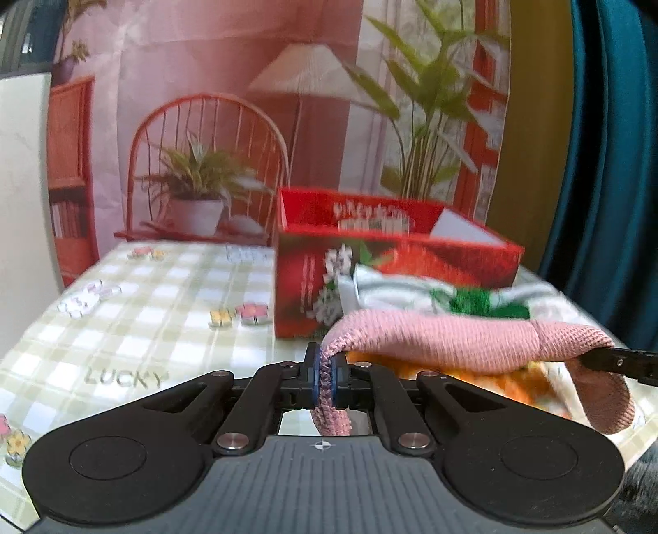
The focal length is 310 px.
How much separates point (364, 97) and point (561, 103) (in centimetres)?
58.2

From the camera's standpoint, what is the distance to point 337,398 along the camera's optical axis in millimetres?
99

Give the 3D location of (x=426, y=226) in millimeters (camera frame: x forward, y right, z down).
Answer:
(506, 176, -91)

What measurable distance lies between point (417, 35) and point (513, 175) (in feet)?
1.346

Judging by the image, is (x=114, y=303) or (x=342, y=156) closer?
(x=114, y=303)

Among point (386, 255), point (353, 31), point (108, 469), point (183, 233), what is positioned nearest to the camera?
point (108, 469)

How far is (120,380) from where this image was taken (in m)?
0.221

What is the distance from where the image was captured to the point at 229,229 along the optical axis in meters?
0.651

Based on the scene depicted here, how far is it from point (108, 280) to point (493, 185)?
0.801m

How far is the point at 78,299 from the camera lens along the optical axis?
1.048ft

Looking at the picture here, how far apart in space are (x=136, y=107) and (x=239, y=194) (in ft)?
1.095

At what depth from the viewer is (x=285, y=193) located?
452 mm

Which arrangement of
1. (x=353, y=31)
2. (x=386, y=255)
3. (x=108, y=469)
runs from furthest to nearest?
(x=353, y=31) → (x=386, y=255) → (x=108, y=469)

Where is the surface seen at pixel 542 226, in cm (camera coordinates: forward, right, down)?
(70.0, 61.3, -15.1)

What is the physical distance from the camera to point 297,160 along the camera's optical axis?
59.9cm

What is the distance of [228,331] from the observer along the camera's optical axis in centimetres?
31.1

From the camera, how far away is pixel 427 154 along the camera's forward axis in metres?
0.602

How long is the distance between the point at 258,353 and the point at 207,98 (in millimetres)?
541

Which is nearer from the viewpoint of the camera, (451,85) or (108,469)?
(108,469)

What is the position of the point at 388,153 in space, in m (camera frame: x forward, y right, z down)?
(0.600, 0.136, -0.266)

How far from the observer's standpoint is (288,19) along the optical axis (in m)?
0.462

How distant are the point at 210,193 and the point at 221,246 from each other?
163mm

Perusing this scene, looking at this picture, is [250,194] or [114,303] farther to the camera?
[250,194]
